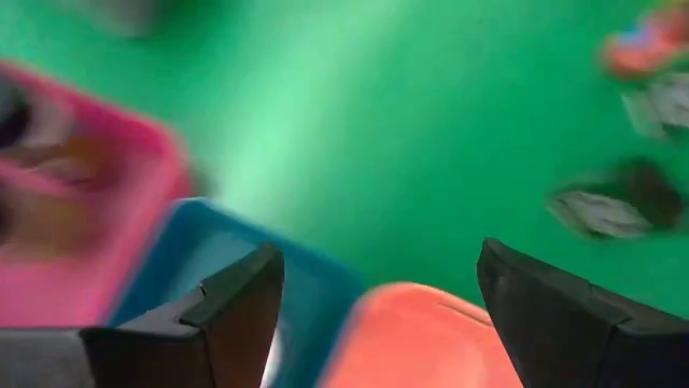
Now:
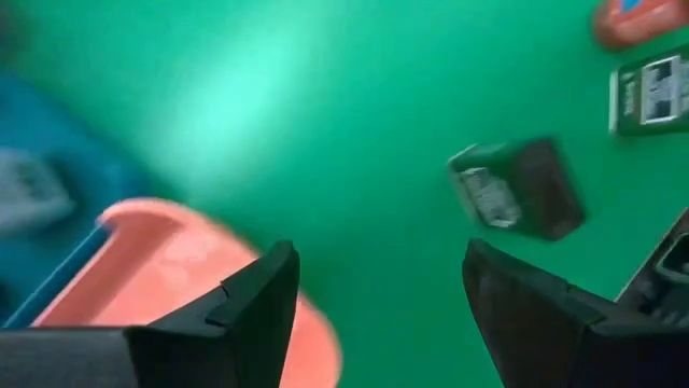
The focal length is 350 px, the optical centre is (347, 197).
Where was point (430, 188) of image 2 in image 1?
[531, 215]
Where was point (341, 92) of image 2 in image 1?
[441, 160]
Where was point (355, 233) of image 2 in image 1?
hidden
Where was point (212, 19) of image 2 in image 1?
[331, 133]
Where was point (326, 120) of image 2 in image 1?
[438, 185]
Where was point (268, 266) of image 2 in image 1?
on the gripper
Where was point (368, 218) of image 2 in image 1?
hidden
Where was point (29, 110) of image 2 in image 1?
[211, 245]
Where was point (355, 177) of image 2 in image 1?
[474, 224]
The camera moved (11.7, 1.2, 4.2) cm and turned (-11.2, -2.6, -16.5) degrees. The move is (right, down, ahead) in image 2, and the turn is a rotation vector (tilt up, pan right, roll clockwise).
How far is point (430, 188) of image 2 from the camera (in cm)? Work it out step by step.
Same point in image 1: (531, 215)
Lens distortion: small
Corrected for the turn = (531, 215) rotated by (11.2, 2.6, 16.5) degrees = (547, 202)
Disparity in x = 547 - 430 = 117 px
Pixels from centre = 547 - 347 = 200 px
Depth = (focal length × move right - pixels from centre × move ahead) / disparity = (350 × 11.7 - 200 × 4.2) / 117 = (4095 - 840) / 117 = 3255 / 117 = 27.8 cm
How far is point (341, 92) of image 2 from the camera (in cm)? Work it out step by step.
Same point in image 1: (441, 160)
Lens distortion: small
Corrected for the turn = (441, 160) rotated by (11.2, 2.6, 16.5) degrees = (479, 121)
Disparity in x = 479 - 341 = 138 px
Pixels from centre = 479 - 347 = 132 px
Depth = (focal length × move right - pixels from centre × move ahead) / disparity = (350 × 11.7 - 132 × 4.2) / 138 = (4095 - 554.4) / 138 = 3540.6 / 138 = 25.7 cm
